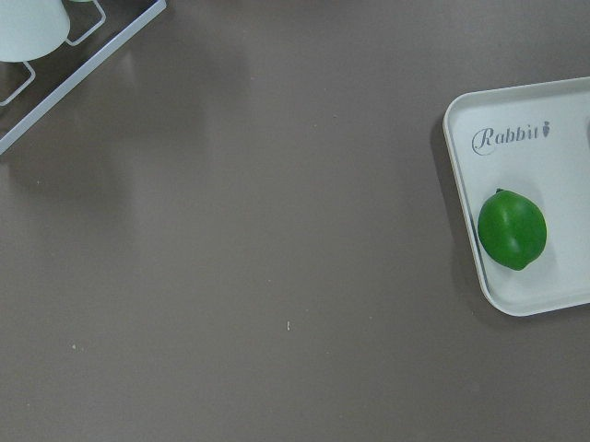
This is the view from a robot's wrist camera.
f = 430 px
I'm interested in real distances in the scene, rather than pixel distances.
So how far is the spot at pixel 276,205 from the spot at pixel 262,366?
148 mm

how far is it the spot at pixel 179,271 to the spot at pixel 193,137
129 mm

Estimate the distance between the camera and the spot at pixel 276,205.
408 mm

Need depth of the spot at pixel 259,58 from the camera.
432 mm

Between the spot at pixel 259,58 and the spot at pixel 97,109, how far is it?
166 mm

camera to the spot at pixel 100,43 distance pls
421 mm

